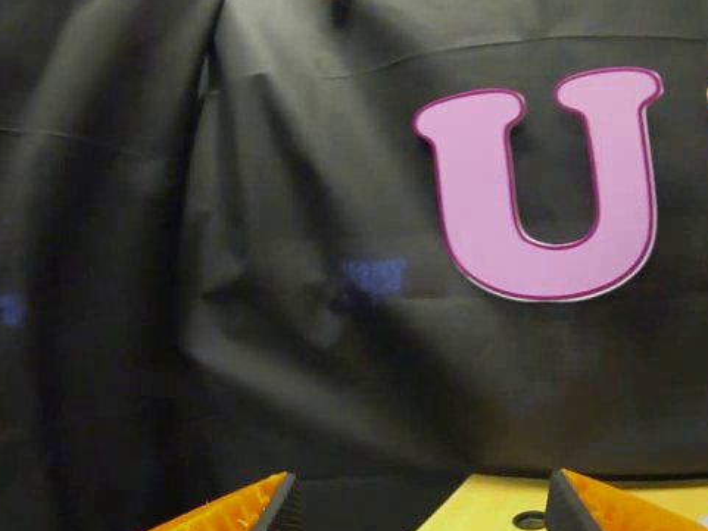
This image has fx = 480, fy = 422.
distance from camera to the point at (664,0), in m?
0.452
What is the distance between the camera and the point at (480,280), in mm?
584
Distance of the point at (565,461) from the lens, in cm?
56.0
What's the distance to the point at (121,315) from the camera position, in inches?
22.3
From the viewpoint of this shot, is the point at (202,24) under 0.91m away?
yes
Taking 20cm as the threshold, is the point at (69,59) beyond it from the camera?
yes
